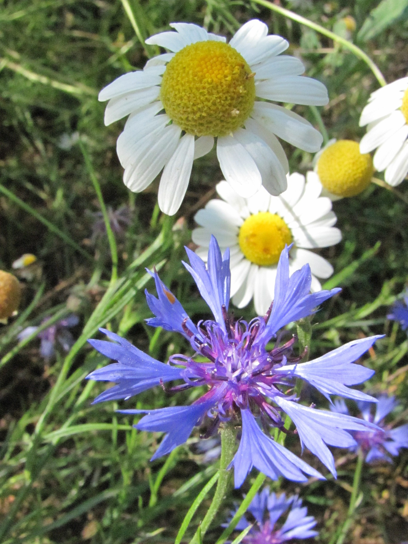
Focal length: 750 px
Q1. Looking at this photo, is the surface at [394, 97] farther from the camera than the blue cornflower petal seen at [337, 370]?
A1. Yep

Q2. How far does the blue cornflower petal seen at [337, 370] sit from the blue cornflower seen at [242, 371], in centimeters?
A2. Roughly 1.4cm

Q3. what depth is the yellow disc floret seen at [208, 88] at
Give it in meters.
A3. Roughly 0.121m

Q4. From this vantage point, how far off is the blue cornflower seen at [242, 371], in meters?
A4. Roughly 0.111m

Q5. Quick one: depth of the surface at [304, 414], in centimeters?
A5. Roughly 10.7cm

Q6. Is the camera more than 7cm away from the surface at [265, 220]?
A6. Yep

